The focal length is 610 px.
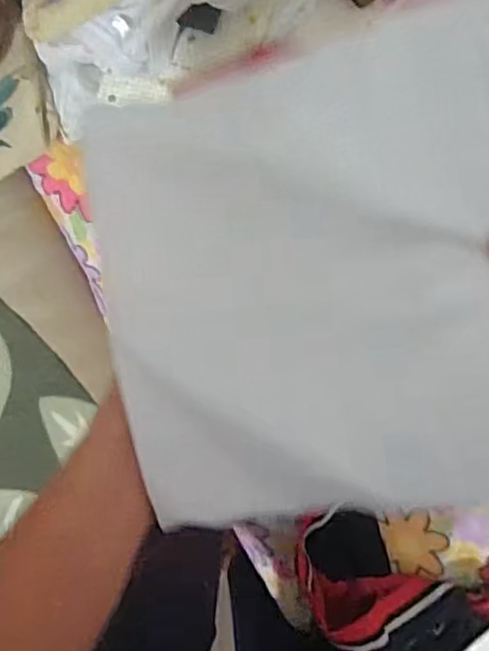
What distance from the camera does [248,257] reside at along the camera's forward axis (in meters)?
0.291

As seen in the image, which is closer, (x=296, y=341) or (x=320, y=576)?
(x=296, y=341)

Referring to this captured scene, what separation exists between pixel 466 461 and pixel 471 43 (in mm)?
186

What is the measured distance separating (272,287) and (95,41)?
0.378 meters

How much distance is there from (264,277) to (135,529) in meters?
0.157

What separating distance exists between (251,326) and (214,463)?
2.82 inches

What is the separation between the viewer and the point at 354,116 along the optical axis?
0.892 feet

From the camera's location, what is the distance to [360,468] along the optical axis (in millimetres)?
310

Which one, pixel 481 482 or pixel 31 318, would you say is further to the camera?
pixel 31 318

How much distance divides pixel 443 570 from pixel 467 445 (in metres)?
0.613

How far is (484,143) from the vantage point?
26.8 cm

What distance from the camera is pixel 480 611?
805 mm

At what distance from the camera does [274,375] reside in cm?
30.6

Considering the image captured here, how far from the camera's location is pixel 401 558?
2.724ft

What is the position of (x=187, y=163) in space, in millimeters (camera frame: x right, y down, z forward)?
(-27, -76, 278)

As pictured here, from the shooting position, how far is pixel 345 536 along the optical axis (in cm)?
80.5

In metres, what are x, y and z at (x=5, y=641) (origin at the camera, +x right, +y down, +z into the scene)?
(-0.113, 0.145, 0.306)

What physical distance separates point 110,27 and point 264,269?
384 millimetres

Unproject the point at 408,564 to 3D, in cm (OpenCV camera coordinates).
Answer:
(20.1, 28.9, 83.1)

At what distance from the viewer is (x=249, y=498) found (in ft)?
1.047
